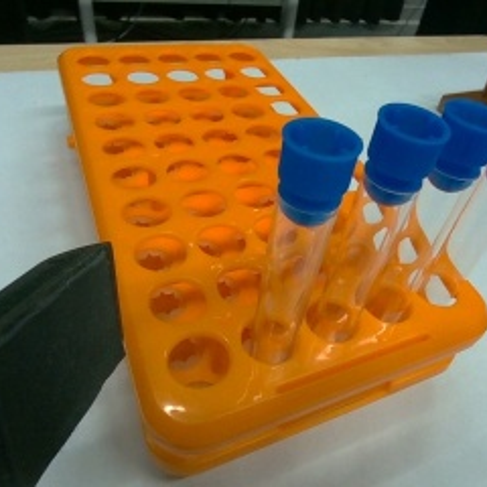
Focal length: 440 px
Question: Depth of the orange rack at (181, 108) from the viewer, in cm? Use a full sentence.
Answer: The orange rack at (181, 108) has a depth from the camera of 22.7 cm.

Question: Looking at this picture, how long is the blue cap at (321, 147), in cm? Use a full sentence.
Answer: From one end to the other, the blue cap at (321, 147) is roughly 2.2 cm.

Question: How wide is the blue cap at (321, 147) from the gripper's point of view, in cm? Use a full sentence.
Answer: The real-world width of the blue cap at (321, 147) is close to 1.4 cm.

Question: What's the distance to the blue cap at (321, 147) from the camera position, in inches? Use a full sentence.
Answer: Looking through the camera, the blue cap at (321, 147) is about 3.6 in away.

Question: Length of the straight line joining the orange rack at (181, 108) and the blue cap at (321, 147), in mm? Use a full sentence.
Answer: The distance from the orange rack at (181, 108) to the blue cap at (321, 147) is 157 mm.

